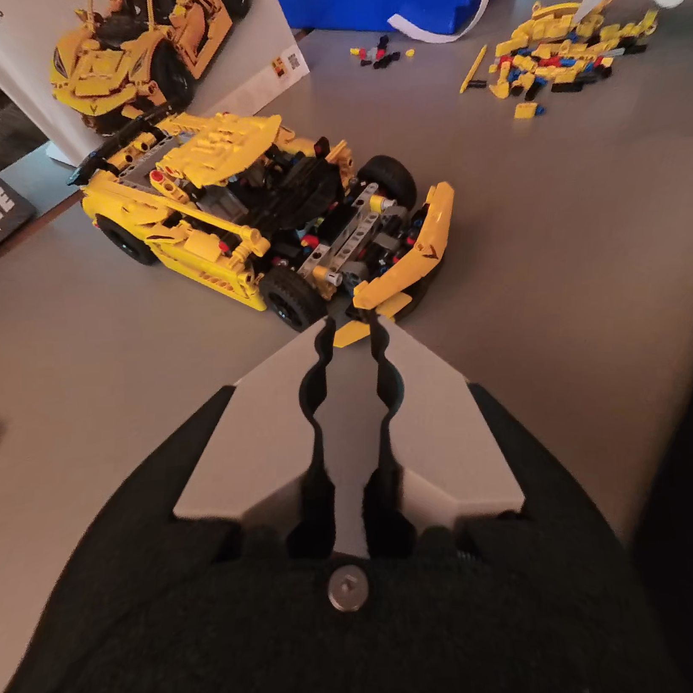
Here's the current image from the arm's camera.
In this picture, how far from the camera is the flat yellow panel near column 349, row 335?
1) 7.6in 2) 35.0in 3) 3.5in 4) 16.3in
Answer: 1)
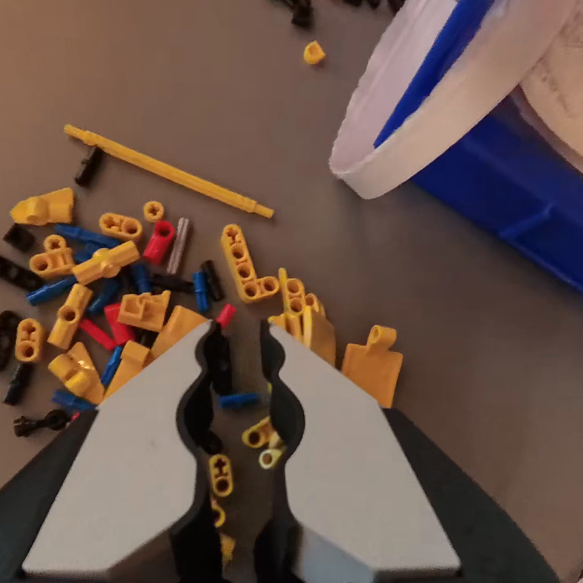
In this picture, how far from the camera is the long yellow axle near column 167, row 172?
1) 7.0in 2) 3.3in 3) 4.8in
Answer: 1)
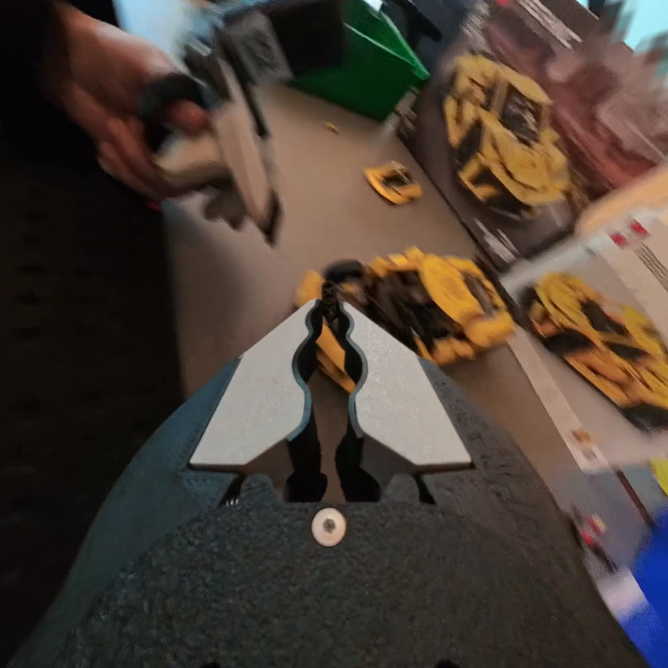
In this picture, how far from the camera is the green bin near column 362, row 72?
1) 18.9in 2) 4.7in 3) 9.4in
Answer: 1)
